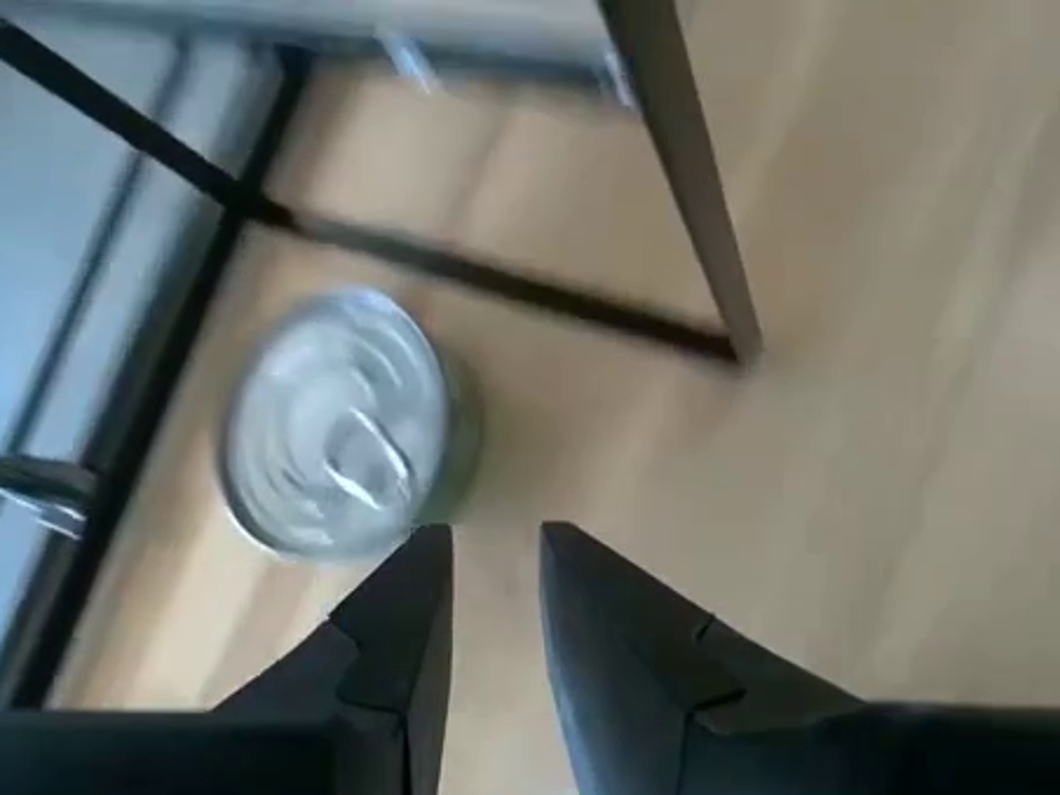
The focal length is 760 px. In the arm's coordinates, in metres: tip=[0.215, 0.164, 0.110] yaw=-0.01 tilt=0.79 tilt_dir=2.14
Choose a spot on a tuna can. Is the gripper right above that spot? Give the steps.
Tuna can: pixel (352, 420)
Going straight down, the gripper lands at: (682, 605)
Offset right in the image ≈ -0.086 m
Offset up in the image ≈ 0.056 m
Image right, in the arm's axes = (cos(yaw), sin(yaw)) = (cos(-0.01), sin(-0.01)) = (1.000, -0.010)
Image up, in the arm's axes = (-sin(yaw), cos(yaw)) = (0.010, 1.000)
Move = offset right × image right + offset up × image up = -0.086 × (1.000, -0.010) + 0.056 × (0.010, 1.000) = (-0.085, 0.057) m
Target = tip + move = (0.215, 0.164) + (-0.085, 0.057) = (0.130, 0.221) m
Length of the move = √((-0.085)² + 0.057²) = 0.102 m
Lined up (within 0.02 m)? 0.102 ≥ 0.02, so no
